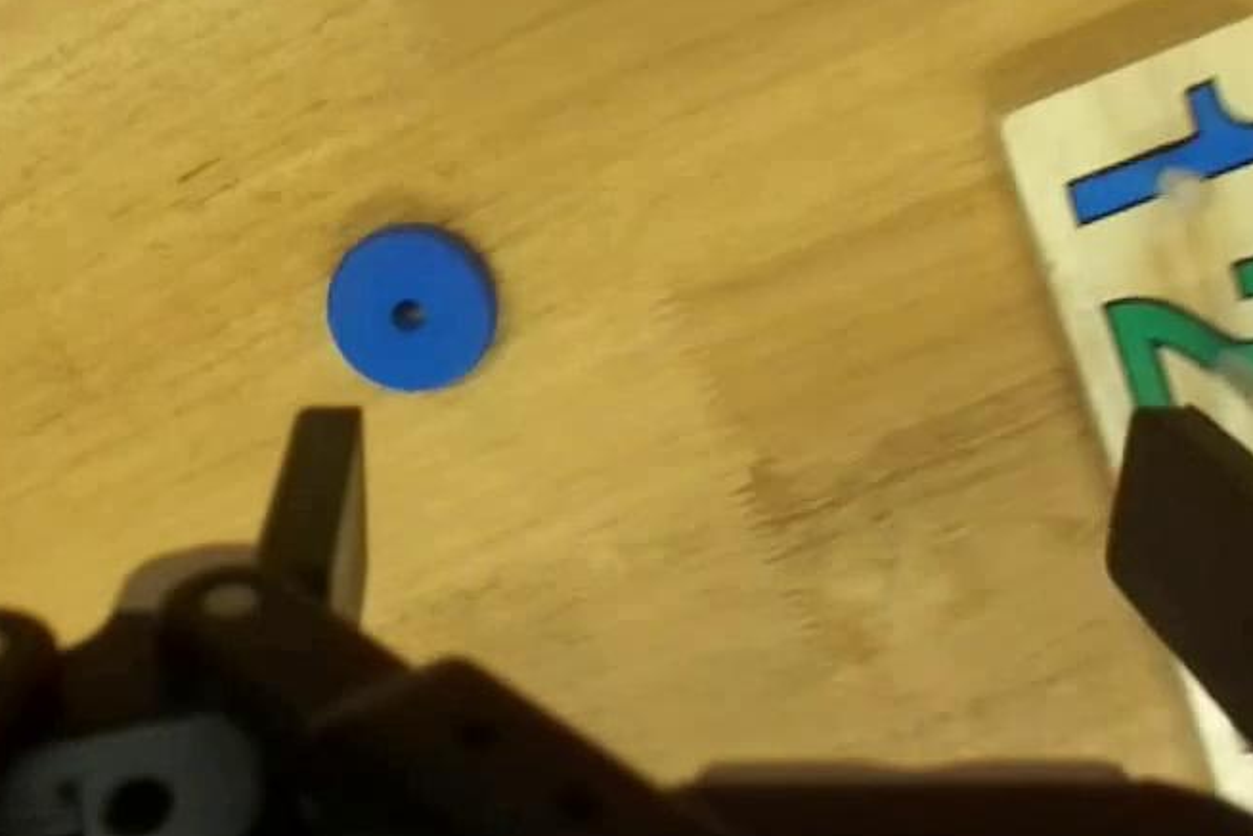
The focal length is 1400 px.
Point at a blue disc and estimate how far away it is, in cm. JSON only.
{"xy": [414, 286], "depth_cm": 31.3}
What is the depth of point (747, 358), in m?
0.316
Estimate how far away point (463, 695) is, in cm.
9.4
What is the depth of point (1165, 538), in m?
0.151
